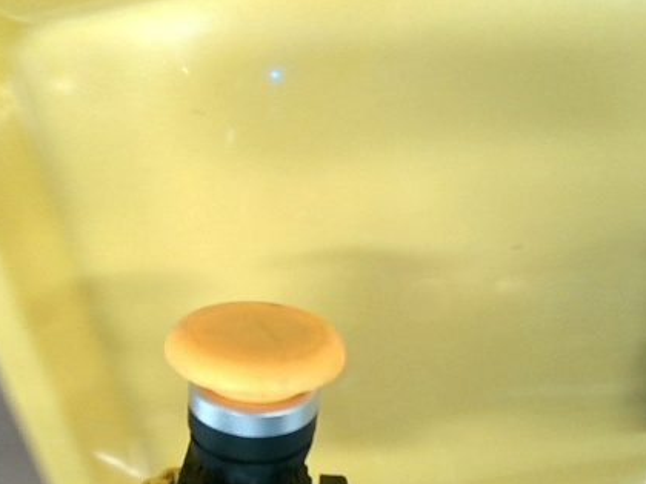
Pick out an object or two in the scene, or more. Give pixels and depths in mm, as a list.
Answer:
- orange-yellow-capped button [253,349]: 126 mm

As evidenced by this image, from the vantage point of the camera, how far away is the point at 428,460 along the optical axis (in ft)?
0.745

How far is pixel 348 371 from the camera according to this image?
0.698 ft

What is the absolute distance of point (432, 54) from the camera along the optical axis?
0.182 meters

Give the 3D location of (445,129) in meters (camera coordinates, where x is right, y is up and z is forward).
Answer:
(0.037, 0.034, 0.189)

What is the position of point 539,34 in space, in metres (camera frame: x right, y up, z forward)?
(0.063, 0.060, 0.182)

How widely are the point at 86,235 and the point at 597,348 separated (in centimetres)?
18.2

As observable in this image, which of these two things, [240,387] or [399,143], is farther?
[399,143]

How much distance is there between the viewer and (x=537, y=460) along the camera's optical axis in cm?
23.0

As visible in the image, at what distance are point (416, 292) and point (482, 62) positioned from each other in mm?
75

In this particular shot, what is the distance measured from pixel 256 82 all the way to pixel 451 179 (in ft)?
0.222

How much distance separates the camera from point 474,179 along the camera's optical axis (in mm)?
194

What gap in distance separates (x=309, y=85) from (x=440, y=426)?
132mm

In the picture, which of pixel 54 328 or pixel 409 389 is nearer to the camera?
pixel 54 328

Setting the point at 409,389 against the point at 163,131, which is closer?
the point at 163,131

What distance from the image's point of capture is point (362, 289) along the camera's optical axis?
20.3cm

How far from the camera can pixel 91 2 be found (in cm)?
17.0

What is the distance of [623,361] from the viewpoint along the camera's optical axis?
8.59 inches
